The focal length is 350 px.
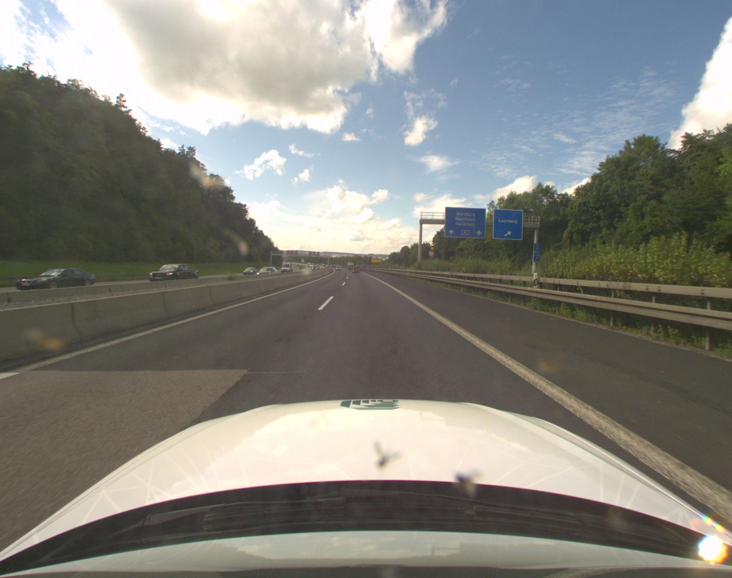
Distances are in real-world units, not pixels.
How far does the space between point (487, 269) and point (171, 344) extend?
63.2 ft

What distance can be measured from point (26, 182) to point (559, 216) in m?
79.1

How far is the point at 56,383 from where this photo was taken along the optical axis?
4.88 metres

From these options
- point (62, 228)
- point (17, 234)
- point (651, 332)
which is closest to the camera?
point (651, 332)

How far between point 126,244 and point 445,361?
7427cm

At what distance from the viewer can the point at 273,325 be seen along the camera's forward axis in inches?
376

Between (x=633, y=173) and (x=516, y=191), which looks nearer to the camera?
(x=633, y=173)

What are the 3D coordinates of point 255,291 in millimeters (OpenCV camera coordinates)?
(-6363, 124, 20407)

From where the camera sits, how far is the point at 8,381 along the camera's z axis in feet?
16.2

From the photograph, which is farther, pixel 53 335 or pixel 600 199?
pixel 600 199

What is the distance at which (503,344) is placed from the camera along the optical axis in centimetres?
697

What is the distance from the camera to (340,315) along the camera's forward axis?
11357mm

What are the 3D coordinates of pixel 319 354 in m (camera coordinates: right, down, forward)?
(-0.82, 1.13, 6.38)

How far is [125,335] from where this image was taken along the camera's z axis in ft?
27.0

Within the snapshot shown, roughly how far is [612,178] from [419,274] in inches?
892

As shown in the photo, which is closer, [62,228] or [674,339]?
[674,339]

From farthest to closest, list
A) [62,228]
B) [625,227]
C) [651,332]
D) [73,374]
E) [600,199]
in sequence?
[62,228] > [600,199] > [625,227] > [651,332] > [73,374]

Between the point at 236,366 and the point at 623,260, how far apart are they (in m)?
9.42

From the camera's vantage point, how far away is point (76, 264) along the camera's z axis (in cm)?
5149

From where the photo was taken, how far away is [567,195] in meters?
55.6

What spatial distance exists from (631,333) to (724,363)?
2.94 metres

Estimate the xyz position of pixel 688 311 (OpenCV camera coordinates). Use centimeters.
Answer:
(635, 42, 702)

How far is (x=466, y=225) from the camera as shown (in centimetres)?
4710
